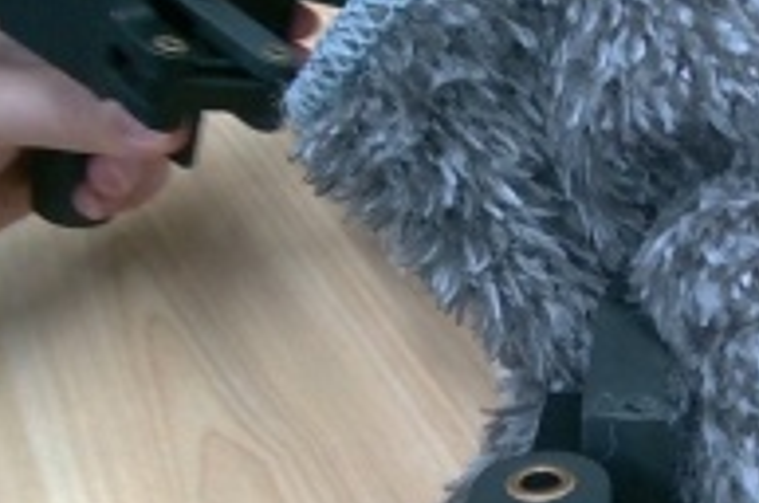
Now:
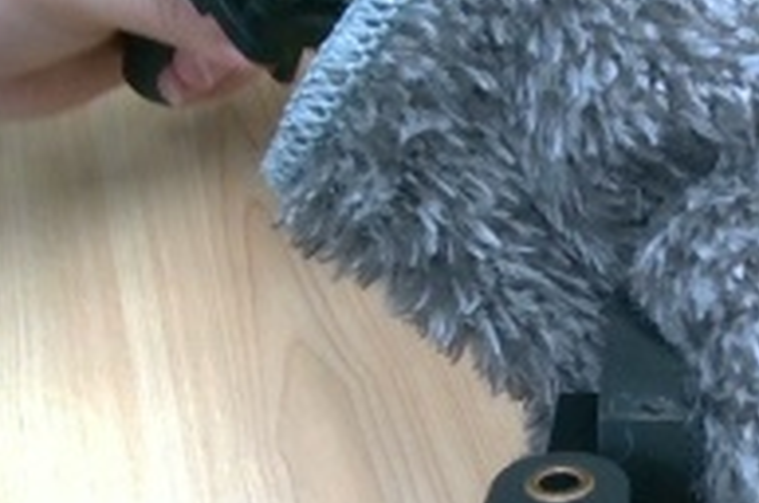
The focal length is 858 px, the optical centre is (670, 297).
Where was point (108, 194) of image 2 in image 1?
[4, 335]
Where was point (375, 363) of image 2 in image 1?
[290, 437]
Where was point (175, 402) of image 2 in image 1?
out of view
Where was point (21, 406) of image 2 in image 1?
out of view
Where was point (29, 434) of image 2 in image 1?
out of view
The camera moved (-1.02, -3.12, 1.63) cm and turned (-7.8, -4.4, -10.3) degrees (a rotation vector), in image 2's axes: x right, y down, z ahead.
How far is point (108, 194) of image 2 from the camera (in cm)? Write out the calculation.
Same point in image 1: (4, 335)
Lens distortion: too large to triangulate
Estimated depth ≈ 28.5 cm
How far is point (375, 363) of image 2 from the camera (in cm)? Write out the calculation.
Same point in image 1: (290, 437)
Lens distortion: small
Corrected for the turn = (290, 437) rotated by (7.8, 4.4, 10.3) degrees = (361, 256)
Disparity in y = 256 - 363 = -107 px
Pixels from centre = 256 - 297 = -41 px
Depth = (focal length * move down - pixels from centre * move ahead) / disparity = (858 * (-3.12) - (-41) * 1.63) / (-107) = (-2676.96 - (-66.83)) / (-107) = -2610.13 / (-107) = 24.4 cm
